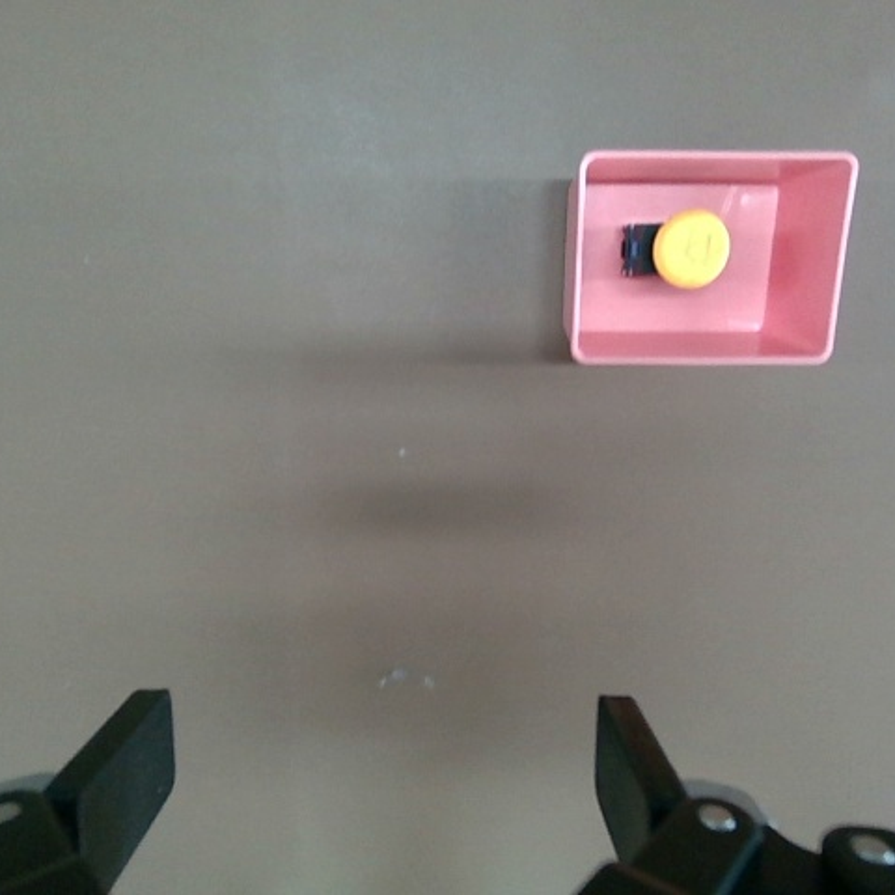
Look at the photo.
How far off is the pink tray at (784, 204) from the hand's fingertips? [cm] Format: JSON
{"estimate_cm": 40.1}
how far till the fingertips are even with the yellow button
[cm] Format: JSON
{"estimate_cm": 22.1}
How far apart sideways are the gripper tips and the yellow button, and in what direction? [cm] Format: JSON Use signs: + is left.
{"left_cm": -14.3}
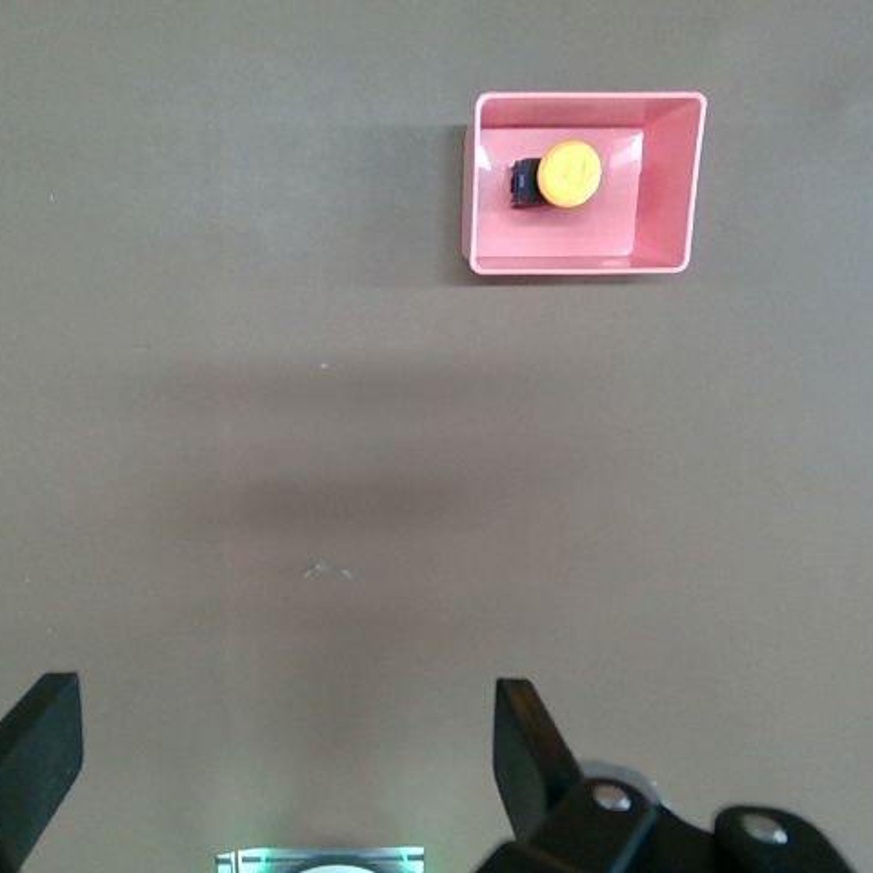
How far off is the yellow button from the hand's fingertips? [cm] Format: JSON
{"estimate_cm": 38.1}
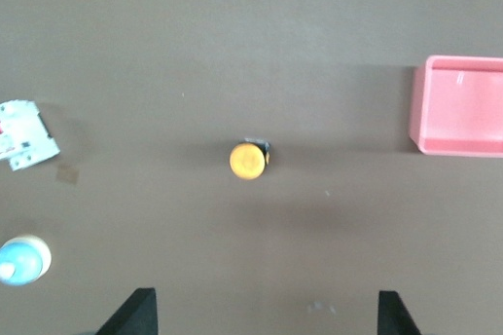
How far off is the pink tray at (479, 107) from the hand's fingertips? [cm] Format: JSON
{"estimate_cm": 42.9}
